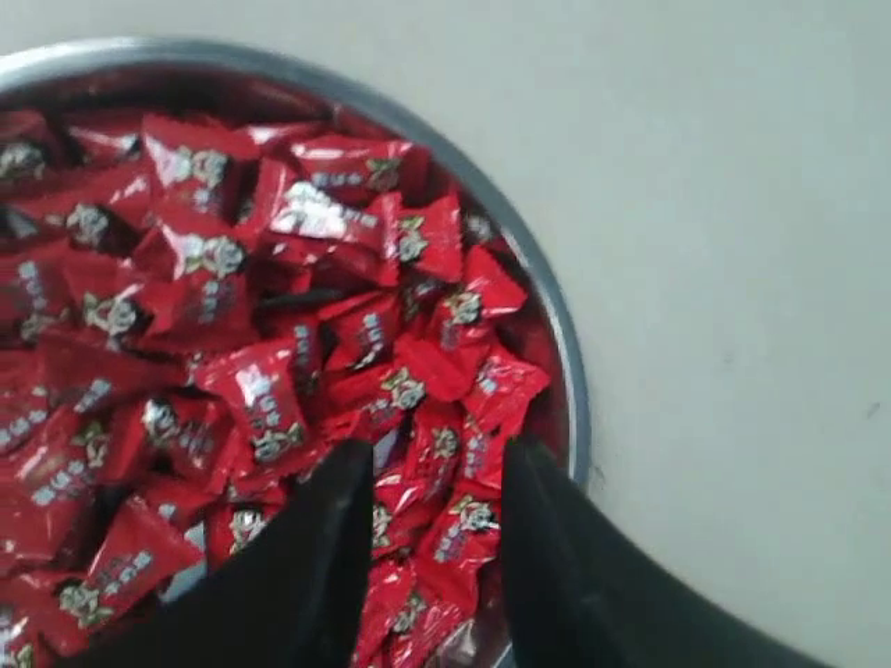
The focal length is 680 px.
[request] What translation of the gripper, in its own frame, lands the fingertips on the steel bowl at column 212, row 77? [millimetres]
[reply] 63 millimeters to the left, 64 millimeters up, 103 millimeters forward.
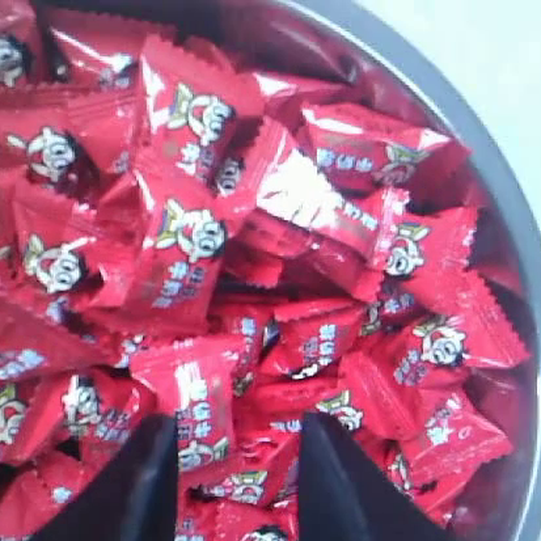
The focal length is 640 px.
[request] What translation of the gripper, in its own frame, lands the fingertips on the steel bowl at column 317, row 38? [millimetres]
[reply] 18 millimeters to the right, 73 millimeters up, 61 millimeters forward.
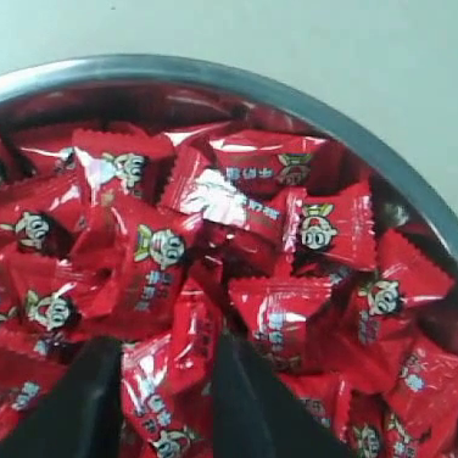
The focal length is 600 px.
[request] What translation of the gripper, in its own frame, lands the fingertips on the steel bowl at column 172, row 90? [millimetres]
[reply] 2 millimeters to the right, 44 millimeters up, 89 millimeters forward.
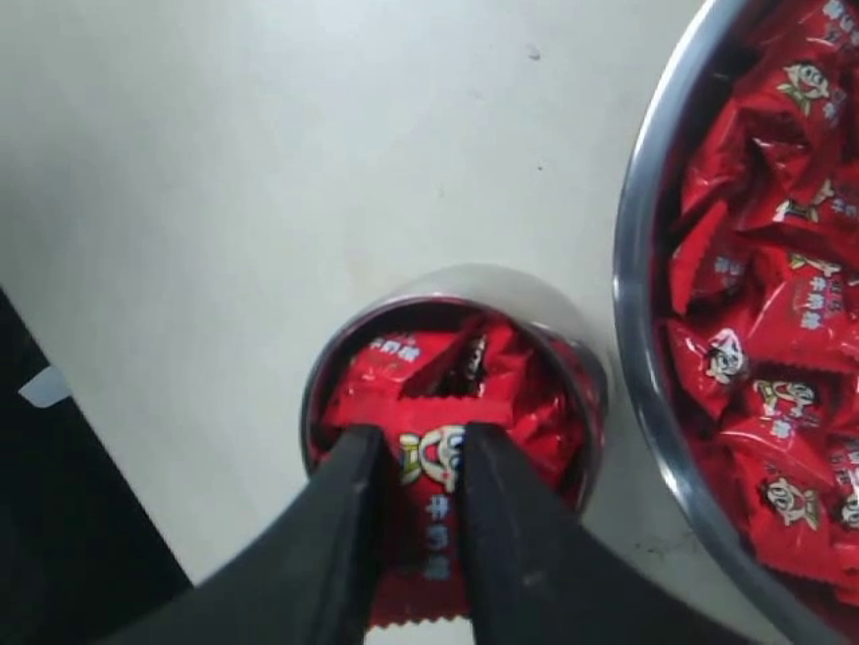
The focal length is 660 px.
[request] What translation of the gripper, in its own frame, lands the fingertips on the steel bowl at column 708, row 57? [millimetres]
[reply] 70 millimeters to the right, 69 millimeters up, 71 millimeters forward.
